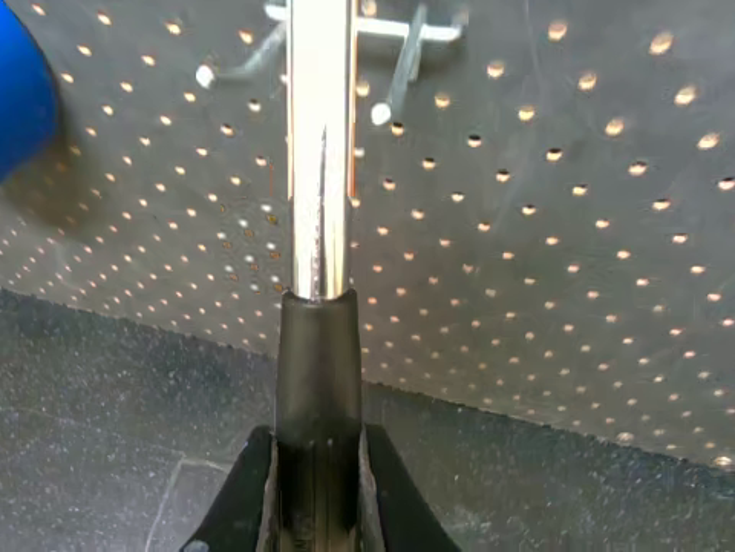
Input: How far is it from the metal hooks near (406, 65) over to the surface at (264, 440)? Use inches.
Output: 4.7 inches
Input: What depth does the camera see the surface at (438, 192) at? Use inches.
Output: 7.6 inches
Input: Which is closer to the camera if you compare the surface at (219, 63) and the surface at (264, 440)?
Output: The surface at (264, 440)
Input: What's the distance from my viewpoint to the metal hooks near (406, 65)? Use inches.
Output: 6.1 inches
Input: Tell me the distance between the surface at (679, 318) and the surface at (219, 63). Use inches.
Output: 8.1 inches
Input: Camera distance of the surface at (469, 178)? Use inches.
Output: 7.3 inches
